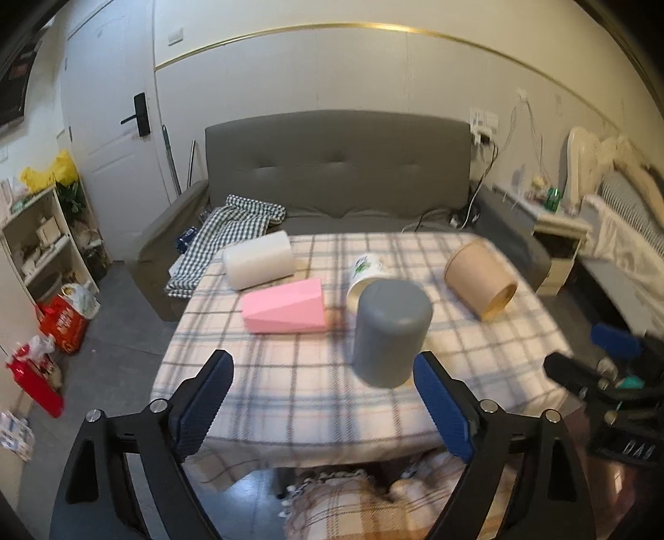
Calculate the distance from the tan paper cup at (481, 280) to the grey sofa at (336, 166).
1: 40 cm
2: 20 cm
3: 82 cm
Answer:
3
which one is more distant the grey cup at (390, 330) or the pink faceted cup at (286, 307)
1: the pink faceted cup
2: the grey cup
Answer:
1
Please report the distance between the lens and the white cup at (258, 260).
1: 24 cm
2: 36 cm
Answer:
2
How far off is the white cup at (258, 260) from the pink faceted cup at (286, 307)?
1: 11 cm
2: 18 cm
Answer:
1
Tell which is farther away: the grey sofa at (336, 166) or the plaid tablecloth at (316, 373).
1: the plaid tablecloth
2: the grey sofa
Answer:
2
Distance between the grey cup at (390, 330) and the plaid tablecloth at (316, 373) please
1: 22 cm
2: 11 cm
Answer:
2
